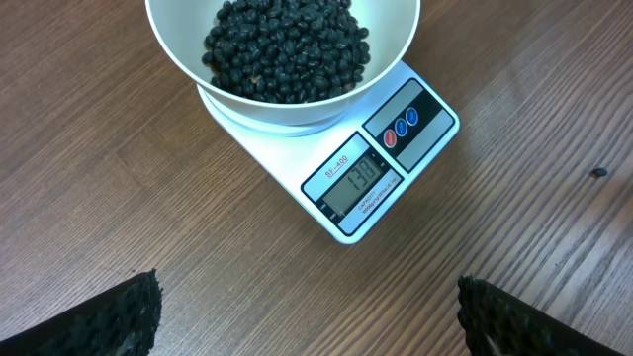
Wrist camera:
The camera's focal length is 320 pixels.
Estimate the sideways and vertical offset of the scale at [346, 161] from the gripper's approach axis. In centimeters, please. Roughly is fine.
Right 2 cm / down 3 cm
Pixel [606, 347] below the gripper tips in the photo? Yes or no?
Yes
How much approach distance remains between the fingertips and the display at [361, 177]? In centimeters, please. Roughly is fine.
16 cm
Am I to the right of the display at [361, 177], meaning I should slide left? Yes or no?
No
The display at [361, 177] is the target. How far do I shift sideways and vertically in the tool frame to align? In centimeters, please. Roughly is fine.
Right 4 cm / down 4 cm
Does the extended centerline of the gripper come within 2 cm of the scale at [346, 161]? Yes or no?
No
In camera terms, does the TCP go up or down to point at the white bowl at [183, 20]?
Up
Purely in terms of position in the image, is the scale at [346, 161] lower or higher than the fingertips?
Higher
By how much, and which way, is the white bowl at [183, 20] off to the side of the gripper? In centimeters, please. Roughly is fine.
Left 9 cm
